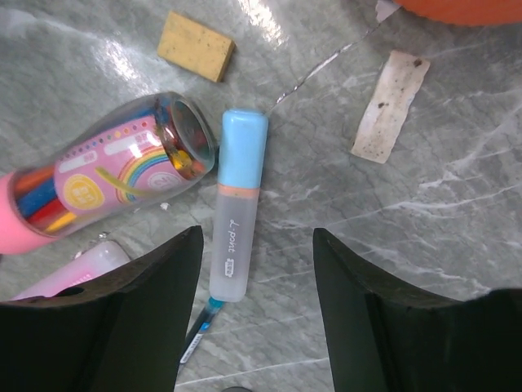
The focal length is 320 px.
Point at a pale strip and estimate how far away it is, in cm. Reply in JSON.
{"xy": [404, 69], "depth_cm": 15.6}
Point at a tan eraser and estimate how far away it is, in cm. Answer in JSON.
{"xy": [189, 44], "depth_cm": 15.4}
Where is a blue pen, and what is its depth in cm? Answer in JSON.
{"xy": [201, 324], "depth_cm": 21.5}
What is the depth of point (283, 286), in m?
0.212
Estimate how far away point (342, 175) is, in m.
0.186
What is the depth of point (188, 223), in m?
0.199
